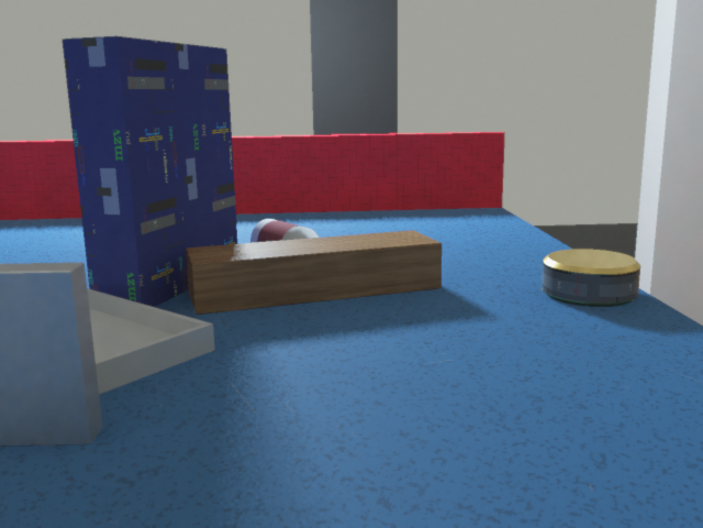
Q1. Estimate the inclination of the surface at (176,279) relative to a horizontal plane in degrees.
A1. 90

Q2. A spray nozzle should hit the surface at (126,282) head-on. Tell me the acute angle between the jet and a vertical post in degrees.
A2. 90

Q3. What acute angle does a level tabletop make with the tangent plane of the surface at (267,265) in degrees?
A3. 90

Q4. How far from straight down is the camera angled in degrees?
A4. 76

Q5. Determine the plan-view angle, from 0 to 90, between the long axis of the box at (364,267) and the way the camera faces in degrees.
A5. 72

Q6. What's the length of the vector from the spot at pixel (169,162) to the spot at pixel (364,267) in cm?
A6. 20.4

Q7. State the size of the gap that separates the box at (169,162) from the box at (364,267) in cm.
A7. 0.8

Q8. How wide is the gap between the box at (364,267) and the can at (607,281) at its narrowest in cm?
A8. 9.4

